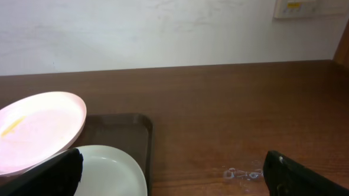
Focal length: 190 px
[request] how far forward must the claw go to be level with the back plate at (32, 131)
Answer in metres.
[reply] Around 0.23m to go.
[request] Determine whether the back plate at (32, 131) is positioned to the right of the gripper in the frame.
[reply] no
